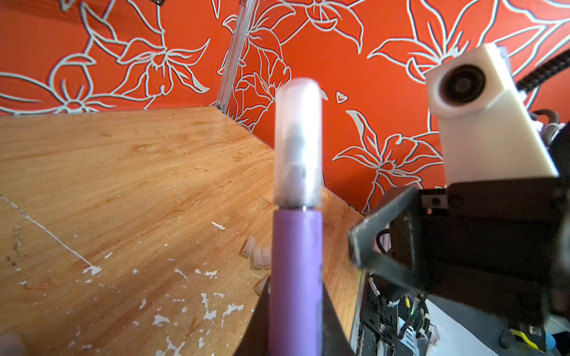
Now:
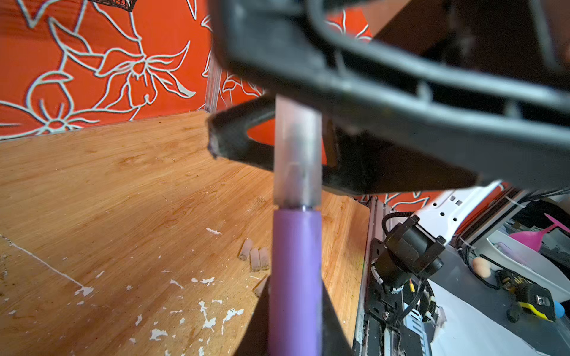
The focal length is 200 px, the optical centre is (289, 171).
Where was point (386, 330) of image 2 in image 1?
[380, 342]
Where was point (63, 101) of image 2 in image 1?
[84, 83]
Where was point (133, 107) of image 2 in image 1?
[148, 96]
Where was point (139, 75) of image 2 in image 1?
[158, 66]
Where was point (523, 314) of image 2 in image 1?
[514, 342]
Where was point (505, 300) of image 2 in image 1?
[498, 326]
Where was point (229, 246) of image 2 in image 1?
[232, 242]
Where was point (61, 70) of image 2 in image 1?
[86, 54]
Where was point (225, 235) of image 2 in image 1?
[229, 231]
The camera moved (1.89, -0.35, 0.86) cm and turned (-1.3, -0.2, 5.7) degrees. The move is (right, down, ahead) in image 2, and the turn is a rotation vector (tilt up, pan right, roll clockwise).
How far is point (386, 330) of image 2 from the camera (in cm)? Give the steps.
Match in image 1: (380, 342)
Lens distortion: small, but non-square pixels can throw off triangulation
Depth by eye ≈ 34.6 cm
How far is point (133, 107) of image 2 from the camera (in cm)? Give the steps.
Match in image 1: (148, 96)
Lens distortion: small
With the camera's turn undone = (148, 96) rotated by (1.3, 0.2, -5.7) degrees = (141, 105)
Parallax in x = 141 - 133 = 8 px, too small to triangulate
Depth by eye ≈ 58.8 cm
